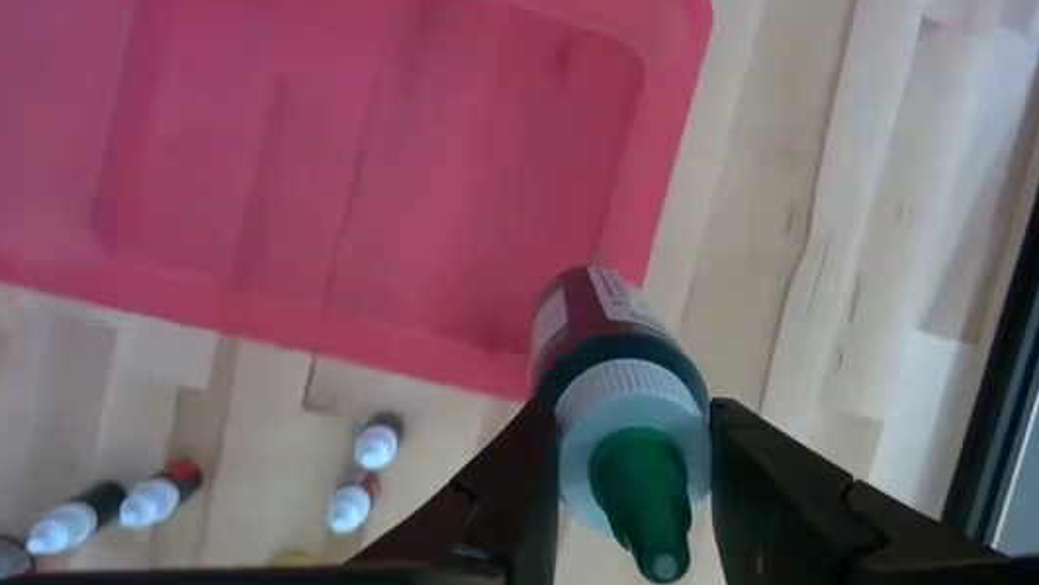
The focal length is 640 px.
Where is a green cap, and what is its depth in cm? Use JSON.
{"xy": [636, 470], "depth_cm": 8.9}
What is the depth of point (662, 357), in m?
0.109
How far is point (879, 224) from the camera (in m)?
0.345
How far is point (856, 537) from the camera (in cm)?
6.2
